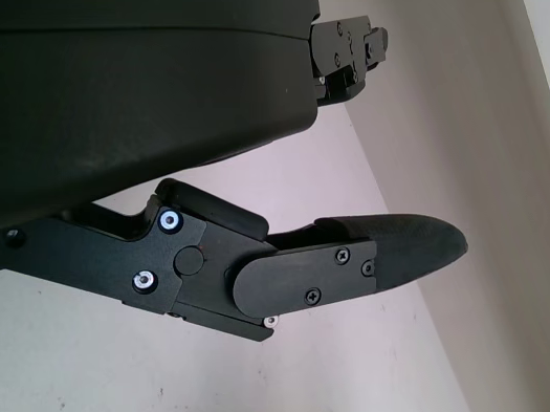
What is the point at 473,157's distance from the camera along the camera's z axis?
521 mm

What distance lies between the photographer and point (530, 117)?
482mm

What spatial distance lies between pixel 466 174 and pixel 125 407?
50.0 cm

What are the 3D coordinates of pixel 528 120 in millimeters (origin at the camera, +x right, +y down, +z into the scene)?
(302, -102, 484)

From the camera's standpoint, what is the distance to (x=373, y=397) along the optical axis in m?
0.332

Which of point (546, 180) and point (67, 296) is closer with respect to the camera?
point (67, 296)

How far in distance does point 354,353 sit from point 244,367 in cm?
14.4

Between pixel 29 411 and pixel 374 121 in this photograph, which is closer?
pixel 29 411

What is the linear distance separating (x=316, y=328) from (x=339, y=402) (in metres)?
0.055

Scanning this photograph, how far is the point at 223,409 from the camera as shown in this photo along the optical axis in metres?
0.192

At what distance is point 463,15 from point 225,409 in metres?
0.494

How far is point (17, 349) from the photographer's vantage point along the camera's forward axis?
127 mm

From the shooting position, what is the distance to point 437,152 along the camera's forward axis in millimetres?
535

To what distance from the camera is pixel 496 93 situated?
490 mm

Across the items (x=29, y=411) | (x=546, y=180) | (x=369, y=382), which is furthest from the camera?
(x=546, y=180)

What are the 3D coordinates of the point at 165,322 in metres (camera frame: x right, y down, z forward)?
(-0.048, 0.051, 0.179)

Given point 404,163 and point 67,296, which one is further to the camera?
point 404,163

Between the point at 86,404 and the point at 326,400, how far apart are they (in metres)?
0.176

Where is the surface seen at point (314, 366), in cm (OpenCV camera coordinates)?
(2.7, 10.7, 27.2)

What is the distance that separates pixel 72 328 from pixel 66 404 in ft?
0.080

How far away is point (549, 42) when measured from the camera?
17.70 inches

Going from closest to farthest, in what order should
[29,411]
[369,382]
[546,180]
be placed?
1. [29,411]
2. [369,382]
3. [546,180]

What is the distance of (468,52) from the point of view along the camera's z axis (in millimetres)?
489
